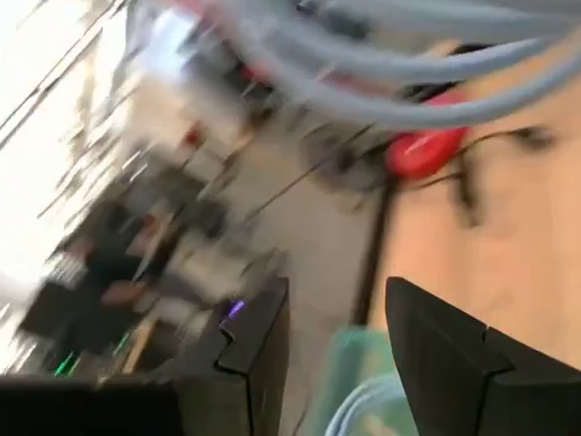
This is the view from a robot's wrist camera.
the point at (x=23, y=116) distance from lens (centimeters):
258.7
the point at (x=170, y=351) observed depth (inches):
98.3
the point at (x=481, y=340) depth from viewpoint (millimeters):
68
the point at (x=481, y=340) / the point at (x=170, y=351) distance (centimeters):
269.0
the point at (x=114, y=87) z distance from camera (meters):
2.777
